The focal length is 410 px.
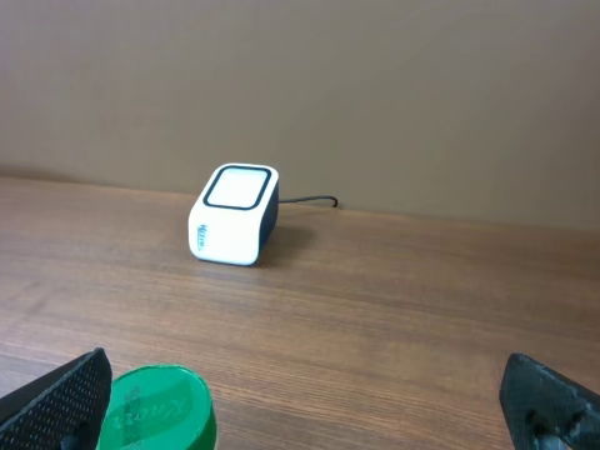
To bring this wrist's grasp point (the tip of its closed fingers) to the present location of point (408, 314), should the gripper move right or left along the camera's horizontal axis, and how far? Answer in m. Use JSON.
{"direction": "right", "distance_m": 0.107}

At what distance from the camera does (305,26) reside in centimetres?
54.1

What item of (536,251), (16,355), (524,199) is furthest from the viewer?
(524,199)

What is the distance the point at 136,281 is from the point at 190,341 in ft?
0.422

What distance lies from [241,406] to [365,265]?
23.4 cm

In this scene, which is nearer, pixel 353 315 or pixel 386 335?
pixel 386 335

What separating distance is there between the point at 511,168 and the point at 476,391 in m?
0.355

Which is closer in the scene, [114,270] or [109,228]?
[114,270]

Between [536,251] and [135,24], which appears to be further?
[135,24]

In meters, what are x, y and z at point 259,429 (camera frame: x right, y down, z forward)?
(-0.029, 0.146, 0.288)

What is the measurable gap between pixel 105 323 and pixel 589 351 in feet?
1.468

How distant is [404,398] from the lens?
312 mm

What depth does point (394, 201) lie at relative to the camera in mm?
619

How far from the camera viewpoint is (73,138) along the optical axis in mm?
710

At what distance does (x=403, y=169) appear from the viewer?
594 millimetres

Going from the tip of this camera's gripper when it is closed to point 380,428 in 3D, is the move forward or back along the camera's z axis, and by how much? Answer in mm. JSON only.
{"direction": "forward", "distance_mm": 193}

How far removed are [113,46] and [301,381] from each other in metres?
0.572

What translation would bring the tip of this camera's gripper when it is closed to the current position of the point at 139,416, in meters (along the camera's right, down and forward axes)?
(-0.082, 0.062, 0.109)

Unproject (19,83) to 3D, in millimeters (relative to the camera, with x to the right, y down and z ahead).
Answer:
(-475, -240, 687)

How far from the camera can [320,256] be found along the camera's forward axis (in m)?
0.503

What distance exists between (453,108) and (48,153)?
692 mm

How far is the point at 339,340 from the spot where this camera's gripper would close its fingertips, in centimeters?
28.5

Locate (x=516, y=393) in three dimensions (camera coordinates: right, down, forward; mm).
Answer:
(48, 37, 88)

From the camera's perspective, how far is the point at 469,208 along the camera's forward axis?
0.594m

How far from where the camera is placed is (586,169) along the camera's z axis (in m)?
0.533

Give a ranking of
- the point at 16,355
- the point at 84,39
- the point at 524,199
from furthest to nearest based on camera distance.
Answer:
the point at 84,39
the point at 524,199
the point at 16,355

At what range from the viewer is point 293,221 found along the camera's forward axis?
1.940ft
